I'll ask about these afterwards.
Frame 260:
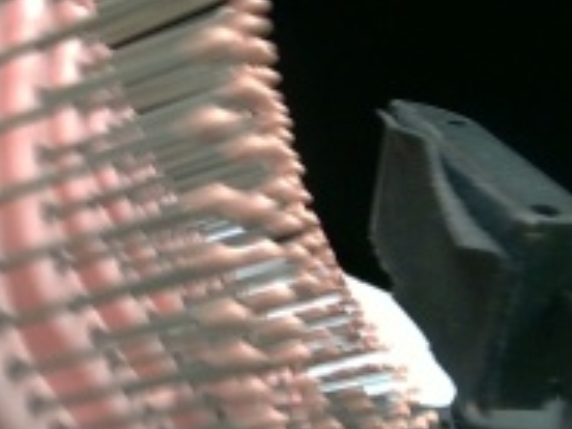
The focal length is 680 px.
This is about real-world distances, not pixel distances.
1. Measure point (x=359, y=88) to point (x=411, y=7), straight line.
155 mm
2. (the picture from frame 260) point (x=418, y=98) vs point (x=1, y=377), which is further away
Point (x=418, y=98)
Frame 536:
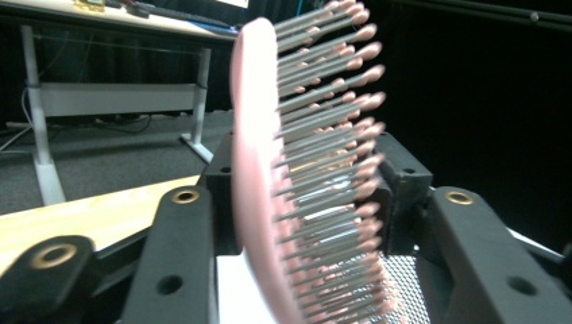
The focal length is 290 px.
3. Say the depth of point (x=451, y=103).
1062 mm
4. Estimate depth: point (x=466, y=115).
1029 mm
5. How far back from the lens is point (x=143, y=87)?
1500 mm
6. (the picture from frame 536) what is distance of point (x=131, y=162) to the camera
1512 mm
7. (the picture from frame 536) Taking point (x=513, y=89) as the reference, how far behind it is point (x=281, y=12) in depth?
1286 mm
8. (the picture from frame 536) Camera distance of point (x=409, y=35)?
1151 mm
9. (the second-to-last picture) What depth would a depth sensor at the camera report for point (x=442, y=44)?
1098 mm
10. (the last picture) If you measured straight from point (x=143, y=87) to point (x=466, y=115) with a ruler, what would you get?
1465 mm
